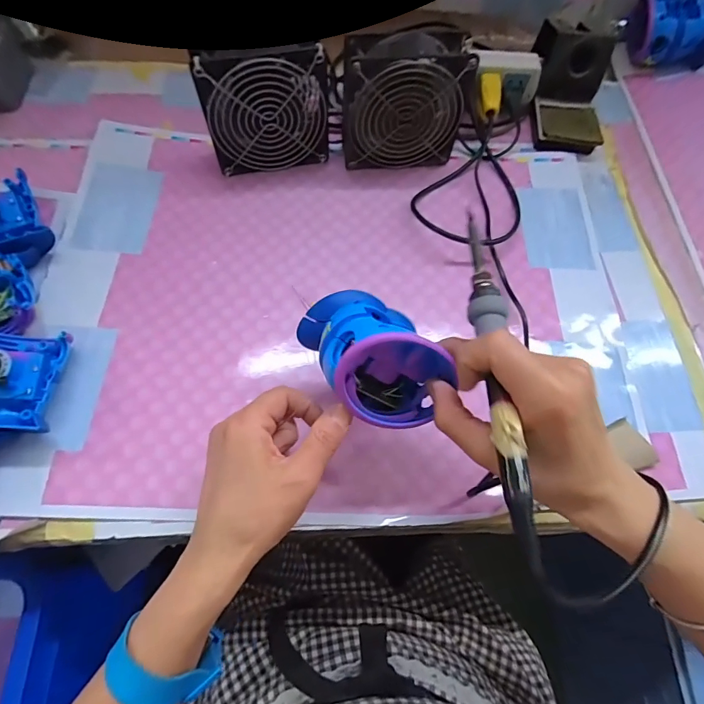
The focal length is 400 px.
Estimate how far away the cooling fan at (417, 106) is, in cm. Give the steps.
Edges: (413, 27), (413, 167)
True span ≈ 14.1 cm
Span in pixels = 167 − 27 = 140 px
Distance = focal length × true span / span in pixels = 400 × 14.1 / 140 = 40.3 cm
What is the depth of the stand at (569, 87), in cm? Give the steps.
Edges: (579, 24), (563, 151)
True span ≈ 15.0 cm
Span in pixels = √((579 − 563)² + (151 − 24)²) = 128 px
Distance = focal length × true span / span in pixels = 400 × 15.0 / 128 = 46.9 cm
